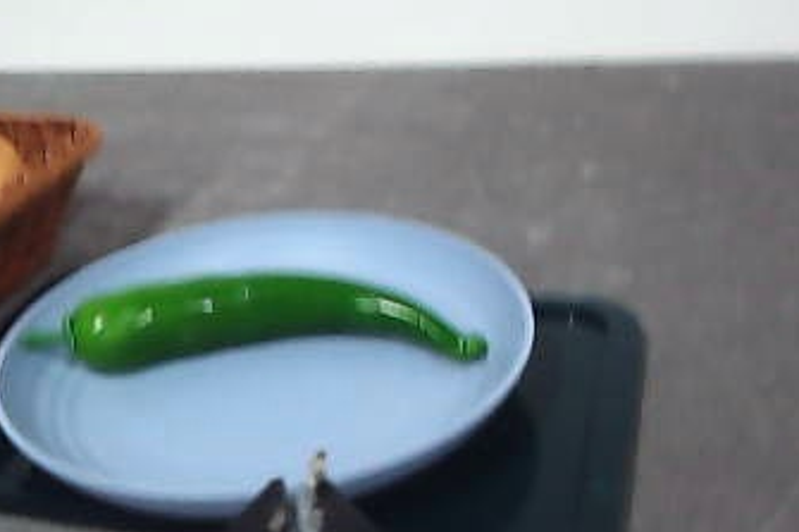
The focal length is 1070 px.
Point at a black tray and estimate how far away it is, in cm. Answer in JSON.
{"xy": [525, 504], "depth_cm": 33.9}
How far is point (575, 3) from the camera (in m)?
0.72
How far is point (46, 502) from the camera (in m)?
0.37
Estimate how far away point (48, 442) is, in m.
0.38
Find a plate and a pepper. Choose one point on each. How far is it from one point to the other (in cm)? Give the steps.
Plate: pixel (187, 435), depth: about 38.9 cm
Pepper: pixel (132, 328), depth: about 41.6 cm
Gap across the image: about 4.5 cm
Depth gap = 41.6 - 38.9 = 2.7 cm
Distance = sqrt(gap across the image^2 + depth gap^2) = sqrt(4.5^2 + 2.7^2) = 5.2 cm
